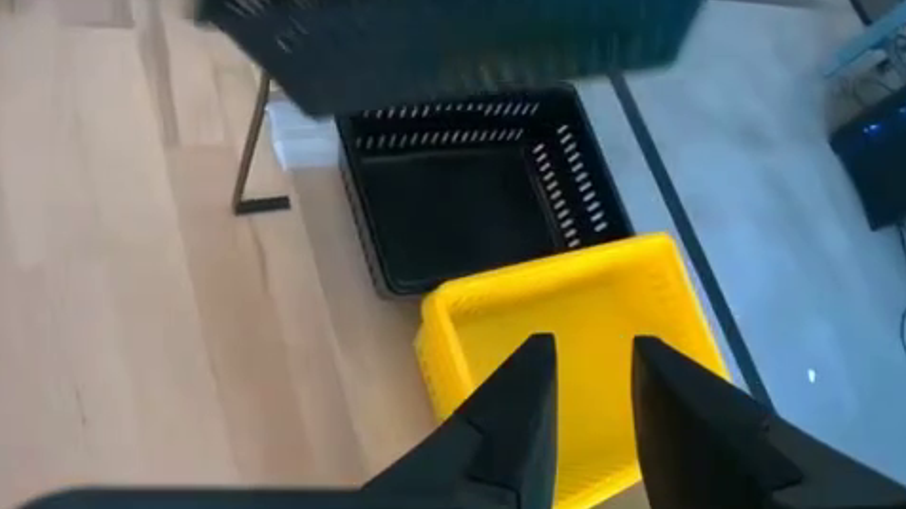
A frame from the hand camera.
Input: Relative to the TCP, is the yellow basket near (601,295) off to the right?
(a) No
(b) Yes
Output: b
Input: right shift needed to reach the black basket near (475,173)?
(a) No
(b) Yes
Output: a
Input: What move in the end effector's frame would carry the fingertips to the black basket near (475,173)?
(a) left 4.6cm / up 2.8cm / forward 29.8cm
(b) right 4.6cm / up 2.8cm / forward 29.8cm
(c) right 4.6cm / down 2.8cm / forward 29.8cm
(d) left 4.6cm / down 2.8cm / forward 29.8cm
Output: d
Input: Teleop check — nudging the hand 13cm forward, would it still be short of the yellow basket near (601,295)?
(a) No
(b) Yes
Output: b
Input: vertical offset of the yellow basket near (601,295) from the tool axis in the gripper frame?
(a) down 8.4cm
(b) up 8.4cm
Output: a
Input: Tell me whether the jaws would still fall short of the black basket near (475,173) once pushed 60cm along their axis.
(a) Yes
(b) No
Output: b
